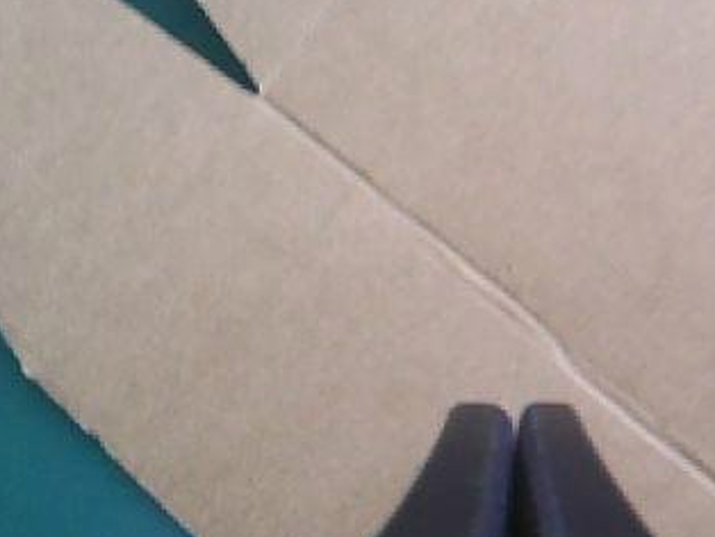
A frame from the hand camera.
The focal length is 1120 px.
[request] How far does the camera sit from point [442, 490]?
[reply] 9.8 centimeters
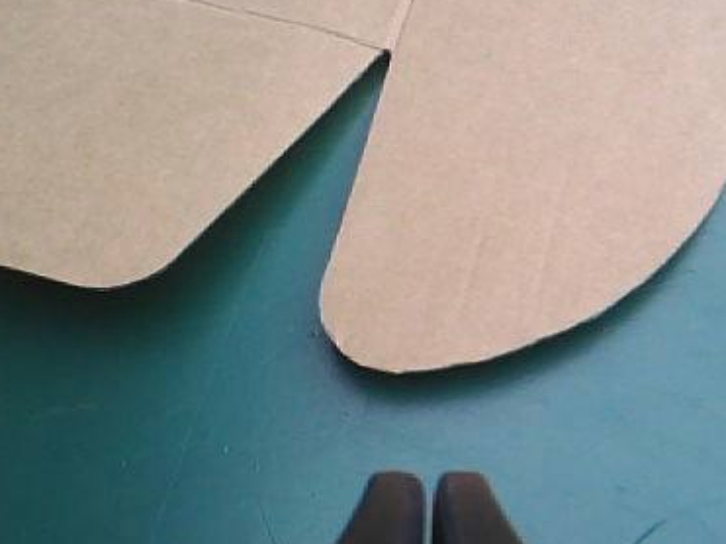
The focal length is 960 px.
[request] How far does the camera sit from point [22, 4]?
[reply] 27.4 centimeters
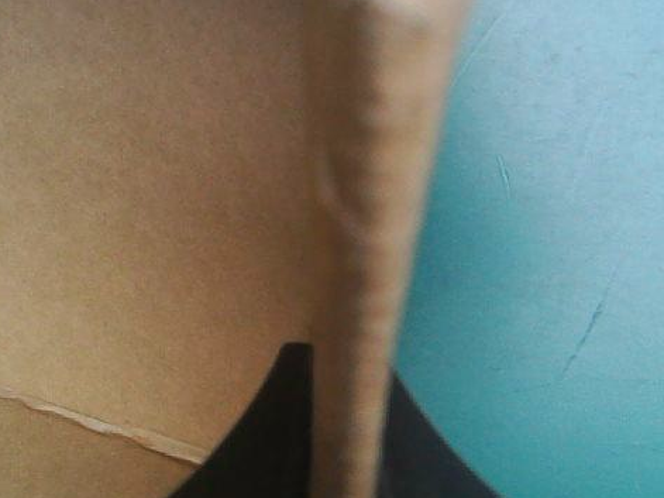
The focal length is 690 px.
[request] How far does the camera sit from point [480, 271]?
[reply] 23.0 centimeters
